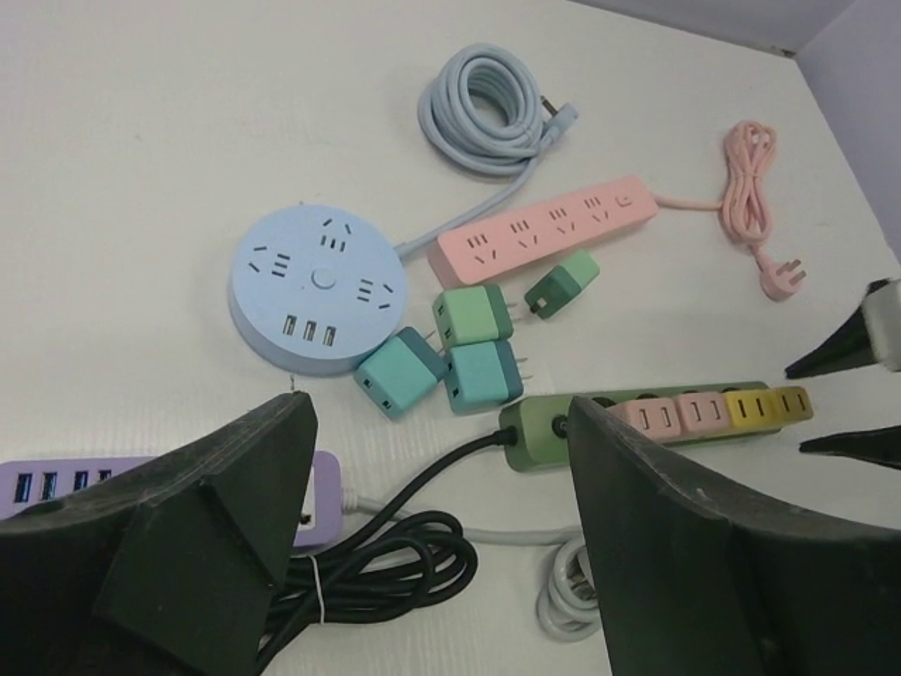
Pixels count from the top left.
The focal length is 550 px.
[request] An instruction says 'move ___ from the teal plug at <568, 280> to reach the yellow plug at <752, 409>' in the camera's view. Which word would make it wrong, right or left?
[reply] left
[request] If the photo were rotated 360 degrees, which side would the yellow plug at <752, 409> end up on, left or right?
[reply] right
